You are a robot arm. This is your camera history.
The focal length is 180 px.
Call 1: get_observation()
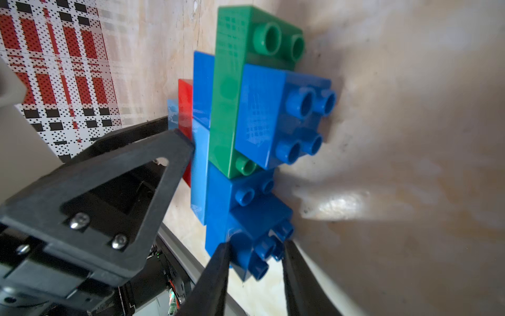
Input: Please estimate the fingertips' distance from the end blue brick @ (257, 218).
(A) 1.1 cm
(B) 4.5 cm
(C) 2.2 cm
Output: C
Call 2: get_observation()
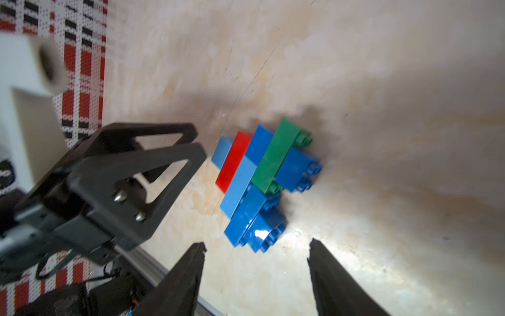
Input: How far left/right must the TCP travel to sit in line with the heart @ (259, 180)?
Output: 0.4 cm right
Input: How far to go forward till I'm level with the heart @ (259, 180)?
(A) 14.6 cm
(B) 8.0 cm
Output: B
